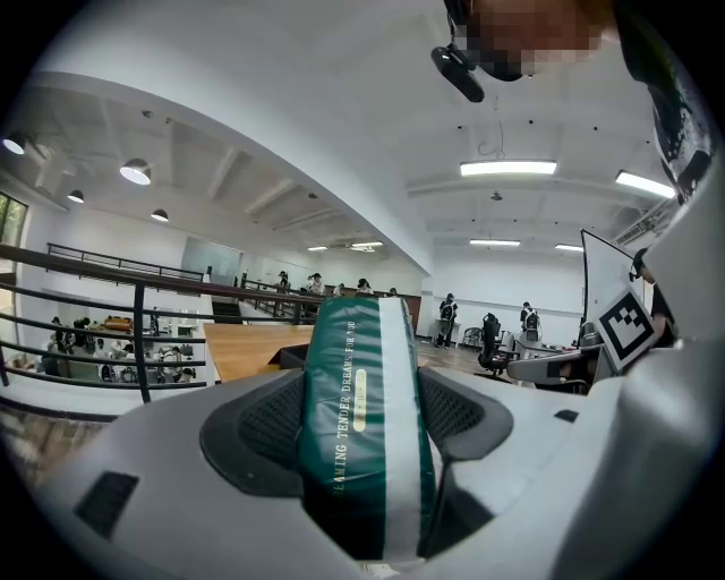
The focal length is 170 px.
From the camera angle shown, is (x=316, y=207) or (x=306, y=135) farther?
(x=316, y=207)

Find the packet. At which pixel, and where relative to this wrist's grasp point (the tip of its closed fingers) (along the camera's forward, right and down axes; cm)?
(363,420), offset (-4.0, -0.7, 1.1)

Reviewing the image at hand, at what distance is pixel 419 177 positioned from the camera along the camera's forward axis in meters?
2.942

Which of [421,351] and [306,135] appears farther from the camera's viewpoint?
[421,351]

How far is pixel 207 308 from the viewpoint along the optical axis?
353.7 cm

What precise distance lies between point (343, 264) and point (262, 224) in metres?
3.509

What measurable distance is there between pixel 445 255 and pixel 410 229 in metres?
2.293

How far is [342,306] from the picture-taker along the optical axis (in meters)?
0.113

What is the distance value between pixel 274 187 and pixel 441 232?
487.8cm

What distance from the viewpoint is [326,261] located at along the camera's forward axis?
673.6 cm

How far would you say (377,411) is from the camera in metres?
0.073

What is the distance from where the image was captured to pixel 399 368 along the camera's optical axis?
0.087 meters

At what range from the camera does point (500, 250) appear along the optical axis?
430.5cm

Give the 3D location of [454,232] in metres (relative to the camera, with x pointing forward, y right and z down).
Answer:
(4.341, 2.634, -1.539)

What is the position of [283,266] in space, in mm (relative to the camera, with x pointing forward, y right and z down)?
(5792, -2768, -739)

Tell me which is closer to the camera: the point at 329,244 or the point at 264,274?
the point at 264,274

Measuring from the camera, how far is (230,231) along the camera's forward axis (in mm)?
4937

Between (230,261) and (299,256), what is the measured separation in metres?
2.555
